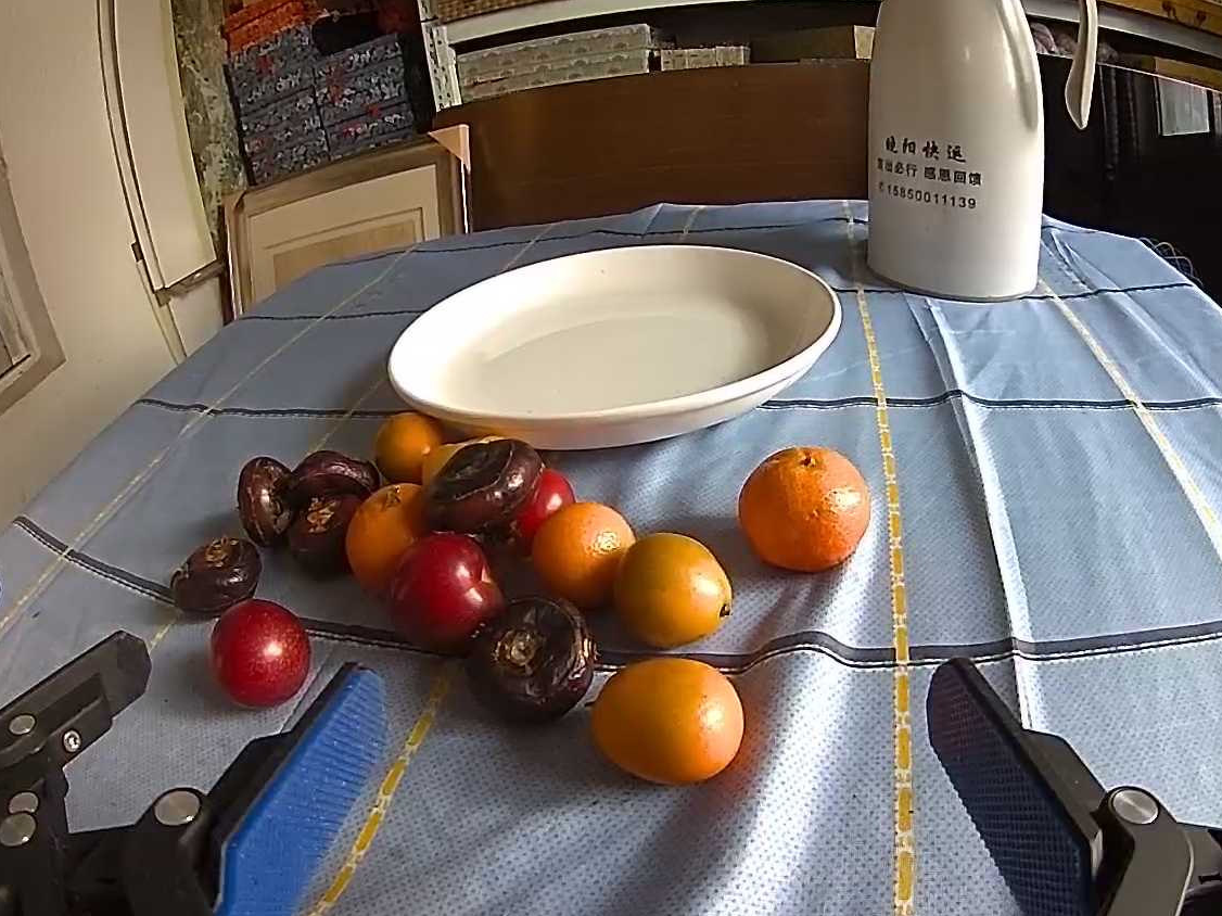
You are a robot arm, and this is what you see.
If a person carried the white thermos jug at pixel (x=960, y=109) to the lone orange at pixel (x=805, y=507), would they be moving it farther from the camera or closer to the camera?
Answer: closer
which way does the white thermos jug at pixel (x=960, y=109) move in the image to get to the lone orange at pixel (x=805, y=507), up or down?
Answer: down
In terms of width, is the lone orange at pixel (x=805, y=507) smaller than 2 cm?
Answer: no
